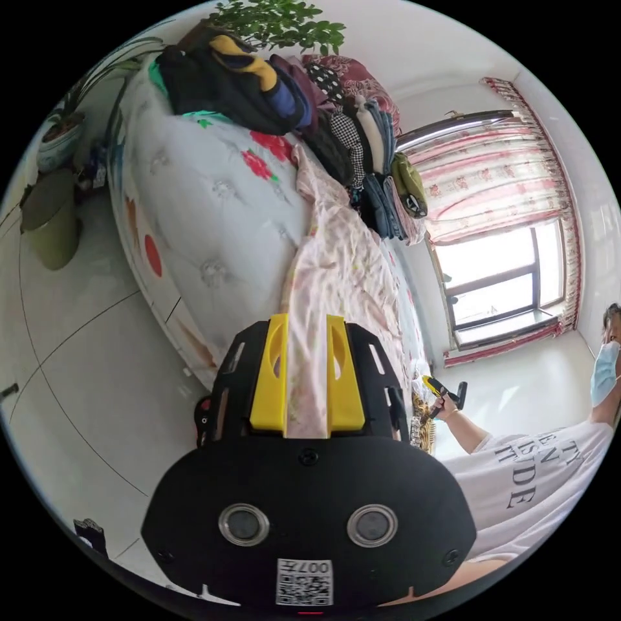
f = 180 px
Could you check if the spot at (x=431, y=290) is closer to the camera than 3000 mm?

yes

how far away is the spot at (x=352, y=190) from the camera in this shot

approx. 703 mm

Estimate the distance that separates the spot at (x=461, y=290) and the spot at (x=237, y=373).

approx. 2633 mm

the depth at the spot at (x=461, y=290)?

approx. 1831 mm

